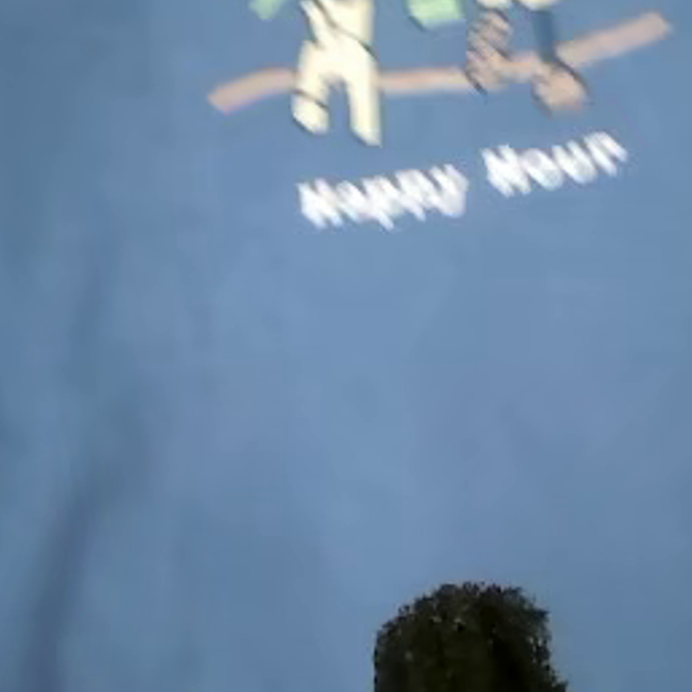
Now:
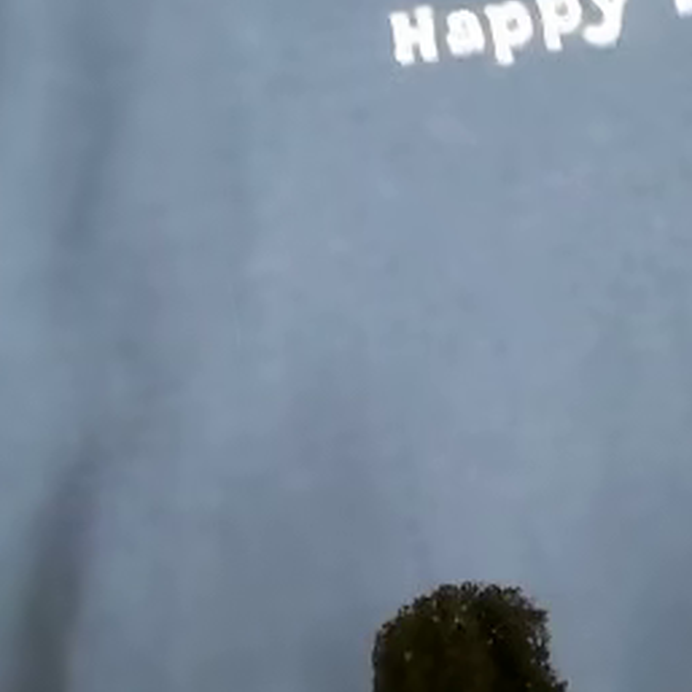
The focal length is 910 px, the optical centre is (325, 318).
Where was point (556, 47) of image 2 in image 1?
[421, 216]
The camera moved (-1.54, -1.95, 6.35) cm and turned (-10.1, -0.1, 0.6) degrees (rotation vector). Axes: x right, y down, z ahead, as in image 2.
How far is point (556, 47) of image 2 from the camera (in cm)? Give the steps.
In image 1: (421, 216)
Lens distortion: small
Corrected for the turn = (421, 216) rotated by (10.1, 0.1, -0.6) degrees = (424, 47)
Shift in x = 424 − 556 = -132 px
Pixels from centre = 424 − 325 = 99 px
Depth = (focal length × move right − pixels from centre × move ahead) / shift = (910 × (-1.54) − 99 × 6.35) / (-132) = (-1401.4 − 628.65) / (-132) = -2030.05 / (-132) = 15.4 cm
